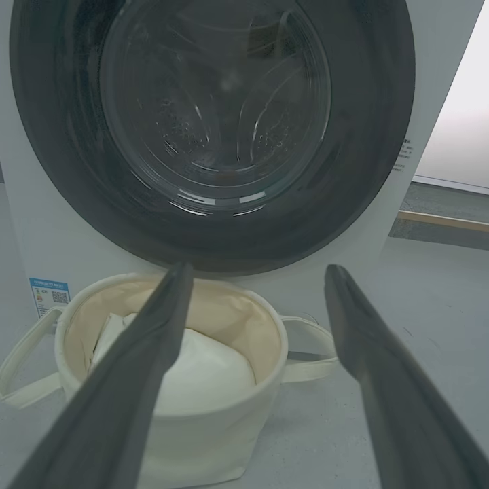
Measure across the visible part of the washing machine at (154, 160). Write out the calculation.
Physical size ≈ 60.8 cm
Opposite edges: (0, 160), (418, 160)
Size in the image = 418 − 0 = 418 px
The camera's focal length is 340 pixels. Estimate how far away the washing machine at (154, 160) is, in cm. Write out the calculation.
Distance from the camera = focal length × physical size / size in the image = 340 × 60.8 / 418 = 49.5 cm
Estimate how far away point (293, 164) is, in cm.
50.7
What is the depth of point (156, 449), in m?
0.407
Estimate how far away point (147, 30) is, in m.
0.419
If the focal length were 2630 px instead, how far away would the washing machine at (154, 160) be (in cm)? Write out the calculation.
Distance from the camera = focal length × physical size / size in the image = 2630 × 60.8 / 418 = 382.5 cm
